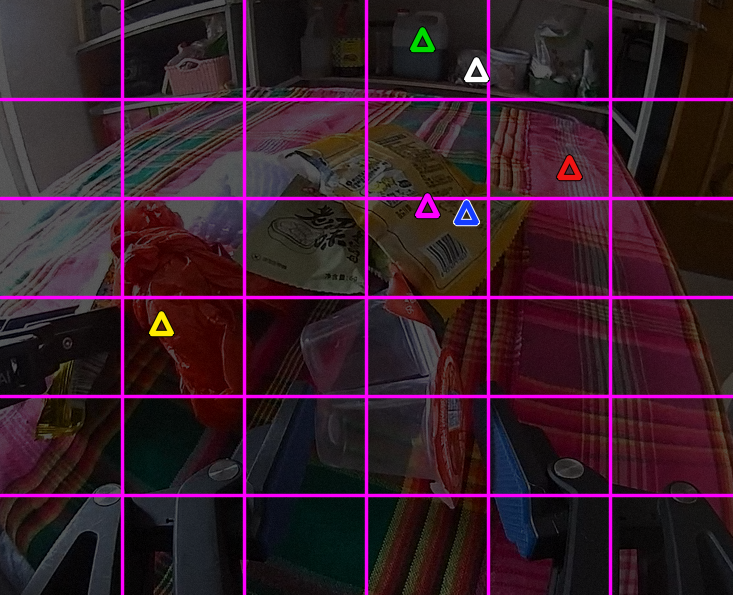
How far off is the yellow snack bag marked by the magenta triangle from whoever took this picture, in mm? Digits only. 174
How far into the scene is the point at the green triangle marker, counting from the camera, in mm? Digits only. 994
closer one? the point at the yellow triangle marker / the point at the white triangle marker point at the yellow triangle marker
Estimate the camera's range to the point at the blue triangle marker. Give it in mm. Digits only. 191
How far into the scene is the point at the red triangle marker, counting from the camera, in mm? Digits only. 309
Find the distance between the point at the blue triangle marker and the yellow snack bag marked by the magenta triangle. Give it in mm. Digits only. 27
